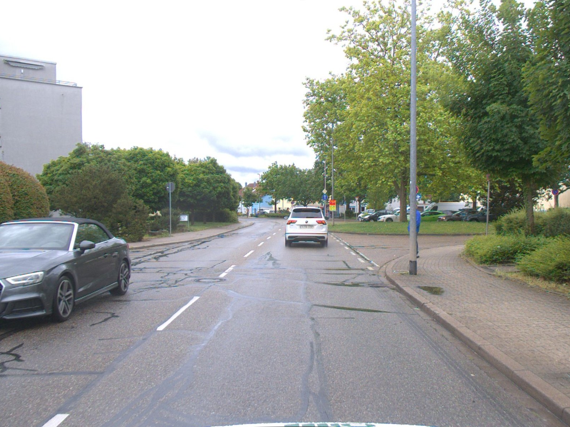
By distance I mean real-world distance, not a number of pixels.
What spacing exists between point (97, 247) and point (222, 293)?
241cm

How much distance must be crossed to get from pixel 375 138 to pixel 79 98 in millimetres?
24109

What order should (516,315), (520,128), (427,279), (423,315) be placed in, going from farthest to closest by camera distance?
(520,128) > (427,279) > (423,315) > (516,315)

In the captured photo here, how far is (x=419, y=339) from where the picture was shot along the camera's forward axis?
6877mm

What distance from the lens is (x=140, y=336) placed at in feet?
23.1

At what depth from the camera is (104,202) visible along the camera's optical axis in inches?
1094

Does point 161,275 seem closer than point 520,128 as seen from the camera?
Yes

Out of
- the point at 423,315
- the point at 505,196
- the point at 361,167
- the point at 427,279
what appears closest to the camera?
the point at 423,315

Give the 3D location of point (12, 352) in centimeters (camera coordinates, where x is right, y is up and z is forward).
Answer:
(-370, -181, 792)

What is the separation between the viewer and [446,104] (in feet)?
58.0

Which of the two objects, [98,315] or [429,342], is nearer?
[429,342]

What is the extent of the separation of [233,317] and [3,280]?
125 inches

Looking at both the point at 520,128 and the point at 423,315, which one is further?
the point at 520,128

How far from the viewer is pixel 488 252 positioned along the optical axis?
14725 millimetres

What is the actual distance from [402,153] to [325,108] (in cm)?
782

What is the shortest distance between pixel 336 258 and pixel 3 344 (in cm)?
1187

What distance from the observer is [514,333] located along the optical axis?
263 inches

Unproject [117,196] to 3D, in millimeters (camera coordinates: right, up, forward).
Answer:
(-8357, 830, 28993)

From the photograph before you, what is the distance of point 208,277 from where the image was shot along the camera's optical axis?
43.3 ft

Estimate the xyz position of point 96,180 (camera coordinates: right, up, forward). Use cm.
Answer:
(-883, 146, 2723)

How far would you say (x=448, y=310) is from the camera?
8.40 m

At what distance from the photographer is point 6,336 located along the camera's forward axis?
7.68 m

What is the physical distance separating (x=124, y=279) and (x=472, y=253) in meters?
10.2
